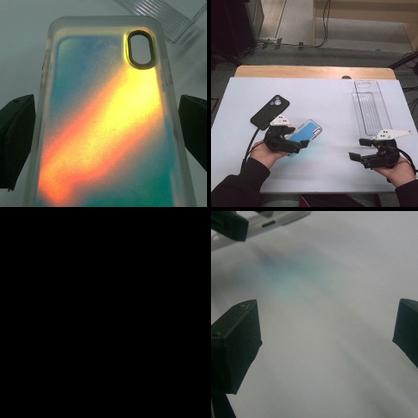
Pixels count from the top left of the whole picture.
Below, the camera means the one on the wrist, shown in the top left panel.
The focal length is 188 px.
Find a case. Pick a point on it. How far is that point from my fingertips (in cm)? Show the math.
Where the fingertips would meet: pixel (103, 106), depth ≈ 11.2 cm
Case: pixel (107, 124), depth ≈ 8.6 cm
Forward = object depth − fingertip depth = 8.6 − 11.2 = -2.6 cm
Right of the fingertips ≈ -0.1 cm
Down from the fingertips ≈ 0.8 cm
Total distance = √(forward² + right² + down²) = √((-2.6)² + (-0.1)² + 0.8²) = 2.7 cm
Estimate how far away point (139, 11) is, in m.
0.30
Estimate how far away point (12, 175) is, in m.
0.07
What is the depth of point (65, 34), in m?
0.11
